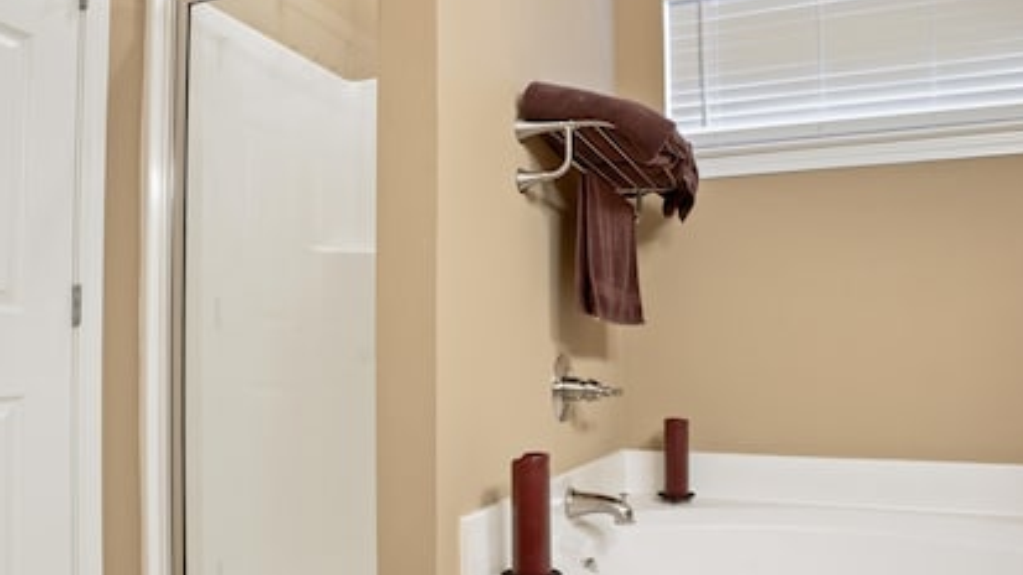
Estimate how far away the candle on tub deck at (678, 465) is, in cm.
218.2
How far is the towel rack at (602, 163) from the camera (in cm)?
165.0
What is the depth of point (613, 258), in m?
1.796
